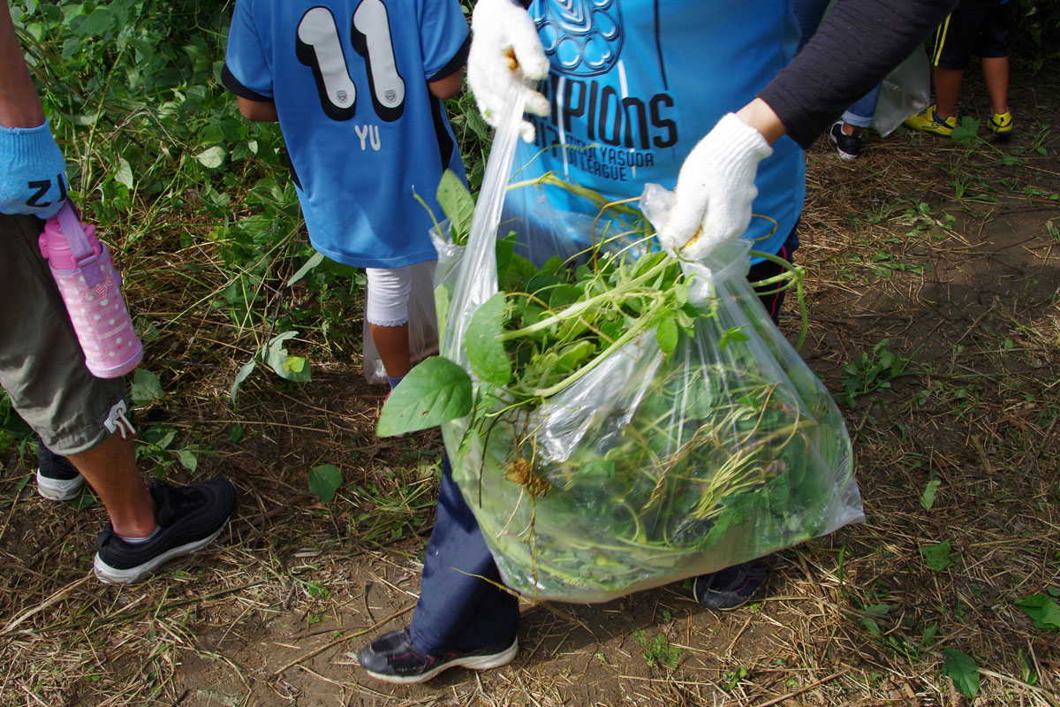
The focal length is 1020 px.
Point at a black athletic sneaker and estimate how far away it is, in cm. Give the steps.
Location: (423, 665)
Edges: (357, 658), (514, 657)
Span in pixels = √((514 - 357)² + (658 - 657)²) = 157 px
Actual span ≈ 24.5 cm
Distance from the camera = focal length × actual span / span in pixels = 1020 × 24.5 / 157 = 159.2 cm
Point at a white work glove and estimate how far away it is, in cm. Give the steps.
Location: (715, 190)
Edges: (683, 258), (746, 124)
Span in pixels = √((746 - 683)² + (258 - 124)²) = 148 px
Actual span ≈ 17.0 cm
Distance from the camera = focal length × actual span / span in pixels = 1020 × 17.0 / 148 = 117.2 cm
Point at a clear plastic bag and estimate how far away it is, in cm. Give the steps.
Location: (645, 435)
Edges: (445, 354), (860, 511)
Span in pixels = √((860 - 445)² + (511 - 354)²) = 444 px
Actual span ≈ 52.5 cm
Distance from the camera = focal length × actual span / span in pixels = 1020 × 52.5 / 444 = 120.6 cm
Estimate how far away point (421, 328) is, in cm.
205.6
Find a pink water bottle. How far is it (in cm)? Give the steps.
Location: (90, 293)
Edges: (58, 213), (122, 374)
Span in pixels = √((122 - 58)² + (374 - 213)²) = 173 px
Actual span ≈ 25.3 cm
Distance from the camera = focal length × actual span / span in pixels = 1020 × 25.3 / 173 = 149.2 cm
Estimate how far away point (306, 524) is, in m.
1.86
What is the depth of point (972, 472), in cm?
193.0
